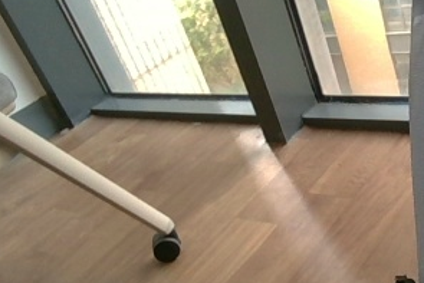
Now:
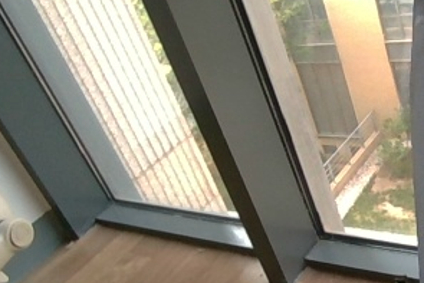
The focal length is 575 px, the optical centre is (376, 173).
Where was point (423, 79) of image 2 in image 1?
on the gripper
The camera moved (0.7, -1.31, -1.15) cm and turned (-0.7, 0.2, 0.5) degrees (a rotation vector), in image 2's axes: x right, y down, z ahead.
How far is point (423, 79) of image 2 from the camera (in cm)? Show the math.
In image 1: it moves with the camera, so can't triangulate
Depth ~ 9.2 cm
